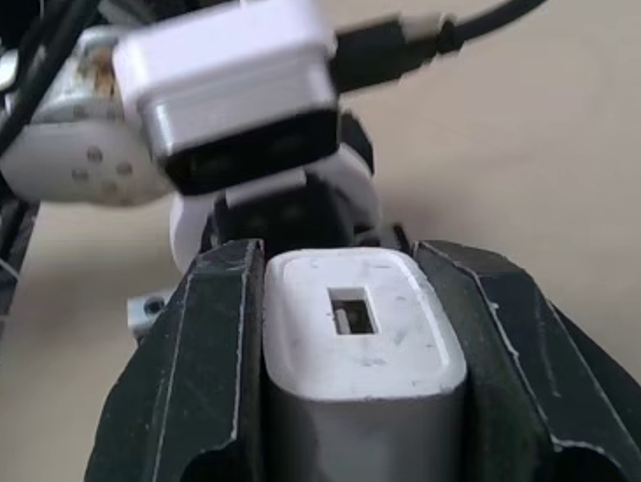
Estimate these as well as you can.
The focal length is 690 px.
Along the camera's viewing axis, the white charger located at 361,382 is 72 mm out.
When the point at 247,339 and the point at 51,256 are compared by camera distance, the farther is the point at 51,256.
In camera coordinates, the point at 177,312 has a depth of 73 mm.
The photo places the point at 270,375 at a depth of 73 mm.
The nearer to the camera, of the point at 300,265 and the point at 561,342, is the point at 561,342.
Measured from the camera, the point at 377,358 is 76 mm away.
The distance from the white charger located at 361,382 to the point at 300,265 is 23 mm.
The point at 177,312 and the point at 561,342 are 39 mm apart.
